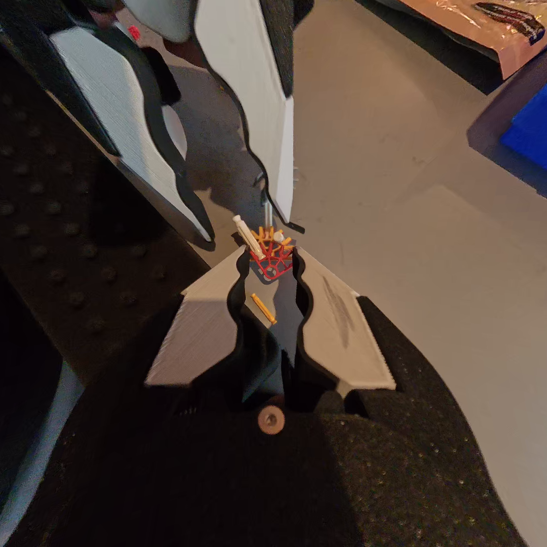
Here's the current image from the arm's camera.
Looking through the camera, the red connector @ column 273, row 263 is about 16 centimetres away.
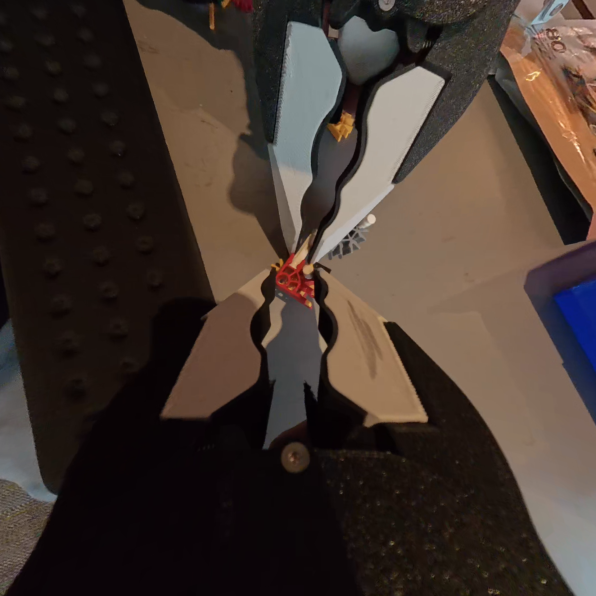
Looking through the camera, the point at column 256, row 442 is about 15 centimetres away.
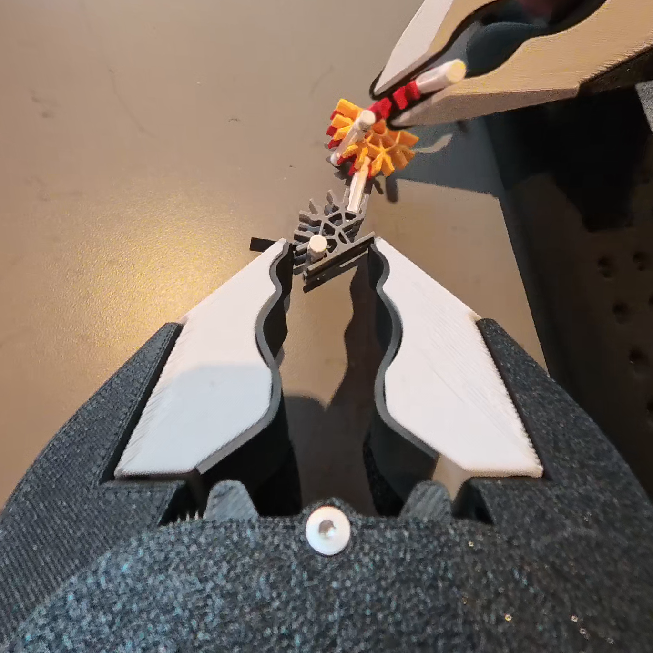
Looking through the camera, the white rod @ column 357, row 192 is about 15 centimetres away.
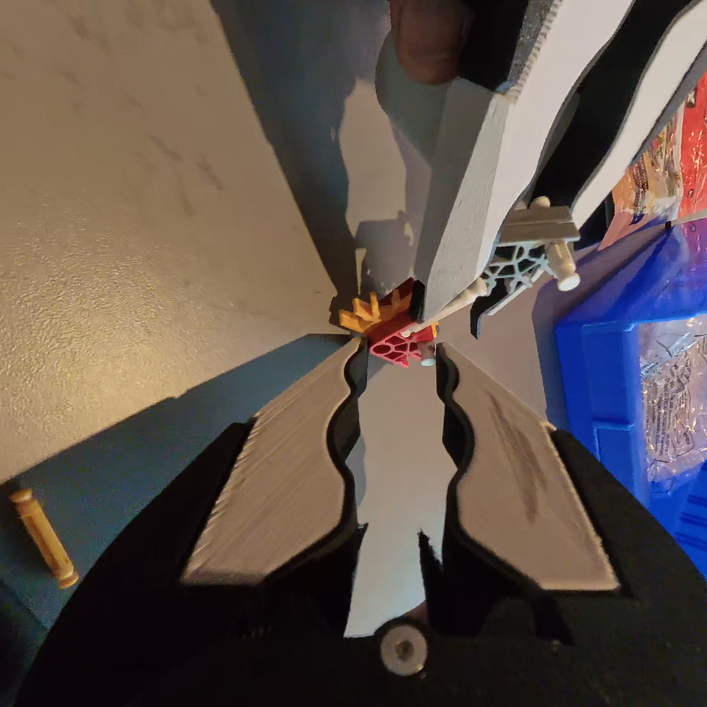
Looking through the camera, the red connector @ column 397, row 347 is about 15 centimetres away.
